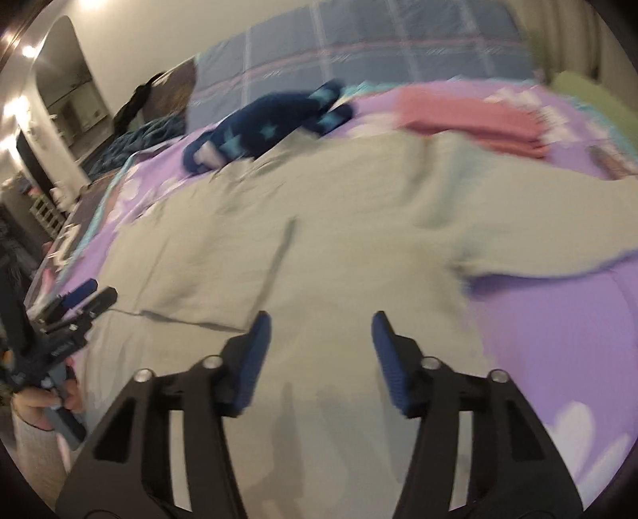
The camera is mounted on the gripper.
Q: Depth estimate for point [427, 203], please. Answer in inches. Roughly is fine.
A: 8 in
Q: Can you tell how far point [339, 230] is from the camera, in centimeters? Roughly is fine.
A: 21 cm
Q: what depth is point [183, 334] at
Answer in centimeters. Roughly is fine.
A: 18 cm
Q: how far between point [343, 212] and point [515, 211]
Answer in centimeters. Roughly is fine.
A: 16 cm
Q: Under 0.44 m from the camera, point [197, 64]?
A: No
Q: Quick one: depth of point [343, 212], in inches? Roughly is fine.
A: 9 in
